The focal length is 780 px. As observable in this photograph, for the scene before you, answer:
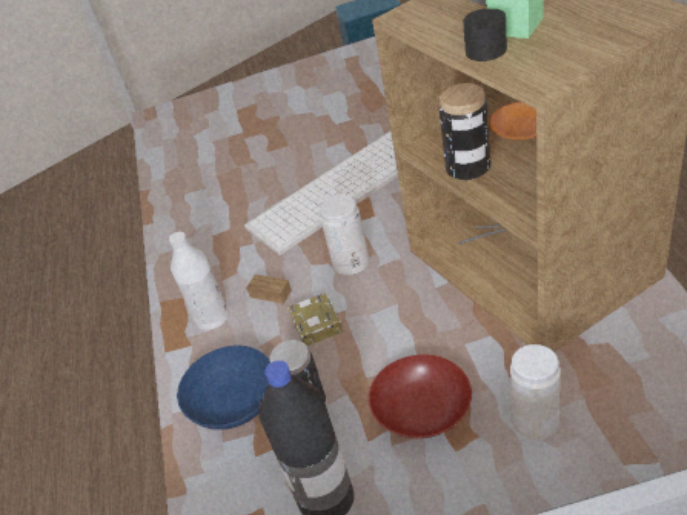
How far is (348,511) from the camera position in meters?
1.133

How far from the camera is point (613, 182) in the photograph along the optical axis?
1124 millimetres

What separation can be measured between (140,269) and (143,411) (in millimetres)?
627

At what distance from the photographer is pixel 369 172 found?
1698mm

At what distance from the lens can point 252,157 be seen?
1.857m

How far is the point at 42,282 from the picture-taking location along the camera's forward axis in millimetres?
2698

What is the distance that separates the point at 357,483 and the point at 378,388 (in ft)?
0.535

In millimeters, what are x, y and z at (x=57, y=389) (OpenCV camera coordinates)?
(-875, 404, 2303)

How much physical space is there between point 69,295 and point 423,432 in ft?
5.824

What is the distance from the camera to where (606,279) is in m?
1.253

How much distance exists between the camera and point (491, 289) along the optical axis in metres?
1.392

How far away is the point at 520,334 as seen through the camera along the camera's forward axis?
1.307 metres

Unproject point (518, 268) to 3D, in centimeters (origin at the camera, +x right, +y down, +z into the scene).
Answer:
(31.3, 2.0, 141.8)

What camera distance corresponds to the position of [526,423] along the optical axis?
3.753 feet

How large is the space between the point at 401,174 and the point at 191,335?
496mm

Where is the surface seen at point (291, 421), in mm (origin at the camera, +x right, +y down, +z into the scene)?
(-66, 207, 966)
